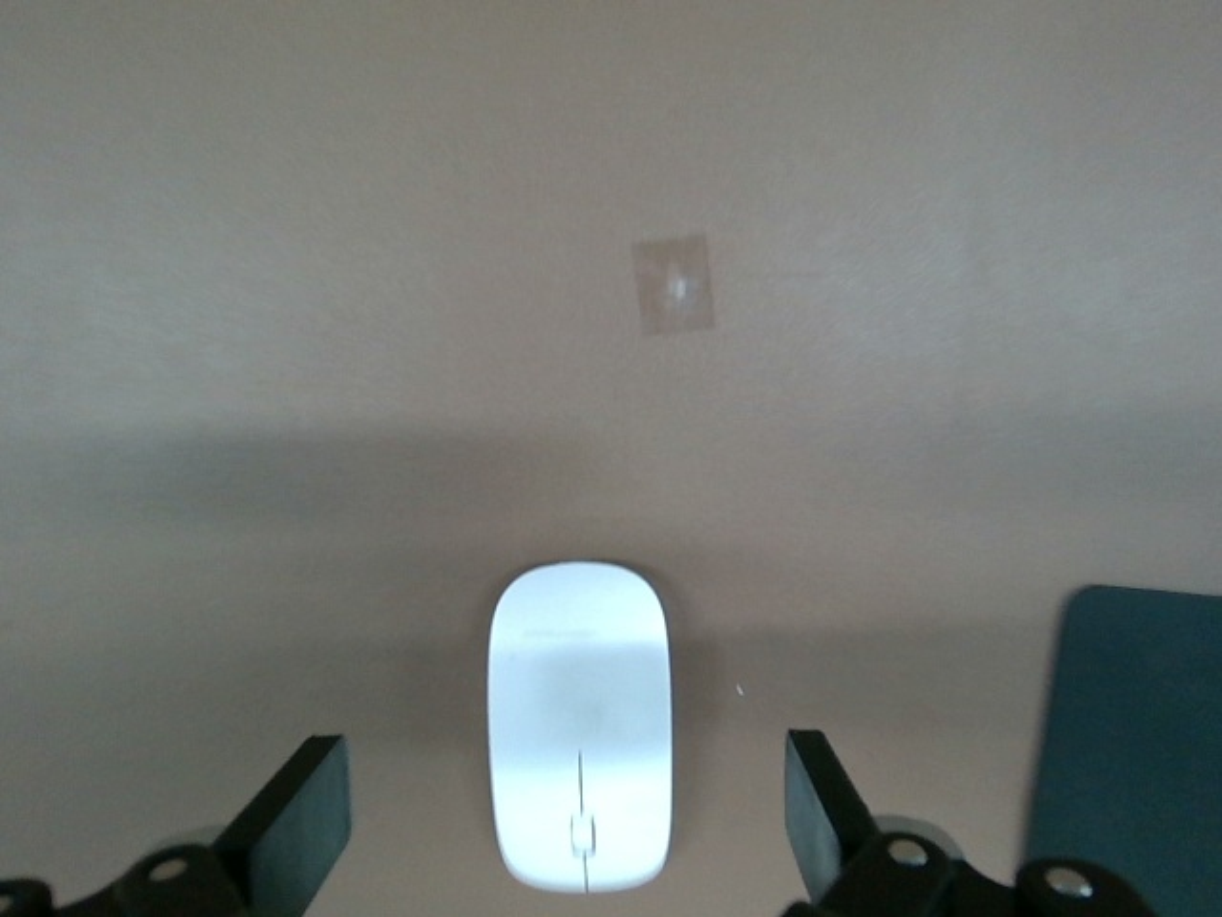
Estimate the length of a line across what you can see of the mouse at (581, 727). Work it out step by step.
Actual span ≈ 5.9 cm
Opposite edges: (487, 727), (673, 727)
Span in the image = 673 − 487 = 186 px
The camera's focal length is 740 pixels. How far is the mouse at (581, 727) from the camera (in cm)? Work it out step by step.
Distance = focal length × actual span ÷ span in the image = 740 × 5.9 ÷ 186 = 23.5 cm
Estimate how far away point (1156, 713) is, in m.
0.25
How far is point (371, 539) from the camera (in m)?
0.25
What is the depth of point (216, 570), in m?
0.25
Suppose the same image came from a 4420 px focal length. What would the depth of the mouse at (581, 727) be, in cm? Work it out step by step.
Distance = focal length × actual span ÷ span in the image = 4420 × 5.9 ÷ 186 = 140.2 cm
